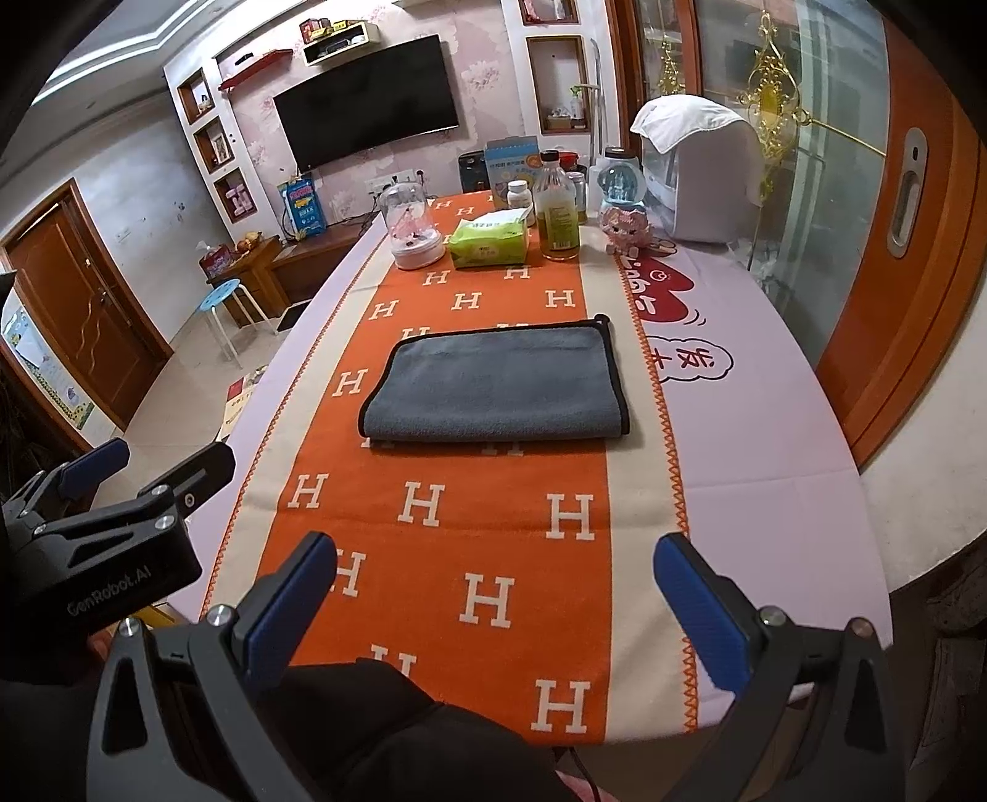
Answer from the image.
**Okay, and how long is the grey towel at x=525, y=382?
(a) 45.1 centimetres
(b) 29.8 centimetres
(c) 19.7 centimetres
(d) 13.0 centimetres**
(b) 29.8 centimetres

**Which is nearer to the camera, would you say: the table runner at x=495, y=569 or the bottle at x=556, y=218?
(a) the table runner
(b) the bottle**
(a) the table runner

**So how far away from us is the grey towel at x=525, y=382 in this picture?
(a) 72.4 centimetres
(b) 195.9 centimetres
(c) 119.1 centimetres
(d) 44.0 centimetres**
(d) 44.0 centimetres

